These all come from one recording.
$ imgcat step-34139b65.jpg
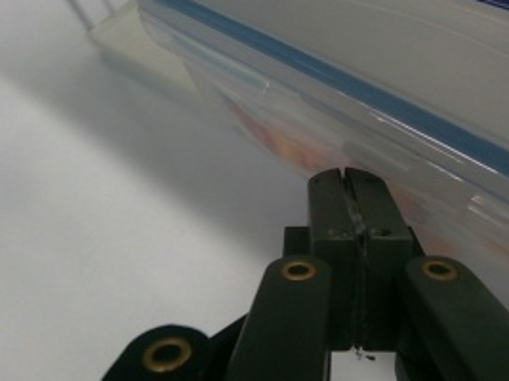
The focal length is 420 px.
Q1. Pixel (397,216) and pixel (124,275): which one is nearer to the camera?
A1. pixel (397,216)

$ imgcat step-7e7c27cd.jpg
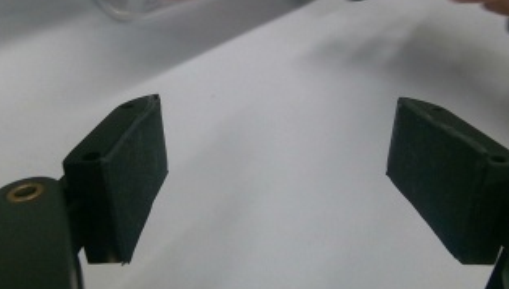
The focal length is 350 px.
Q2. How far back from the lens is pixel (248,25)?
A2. approx. 247 millimetres

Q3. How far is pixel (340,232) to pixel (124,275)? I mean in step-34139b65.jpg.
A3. approx. 118 millimetres

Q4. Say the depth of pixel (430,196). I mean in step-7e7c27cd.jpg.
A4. approx. 92 millimetres

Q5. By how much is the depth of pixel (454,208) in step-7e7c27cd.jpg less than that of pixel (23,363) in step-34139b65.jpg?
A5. 81 millimetres

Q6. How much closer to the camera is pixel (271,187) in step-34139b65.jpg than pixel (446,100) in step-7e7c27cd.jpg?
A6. 95 millimetres

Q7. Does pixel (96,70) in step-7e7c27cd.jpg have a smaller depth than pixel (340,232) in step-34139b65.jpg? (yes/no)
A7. no

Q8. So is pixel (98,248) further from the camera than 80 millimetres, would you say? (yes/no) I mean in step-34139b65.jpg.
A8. yes

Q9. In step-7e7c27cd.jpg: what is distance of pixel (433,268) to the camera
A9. approx. 190 millimetres

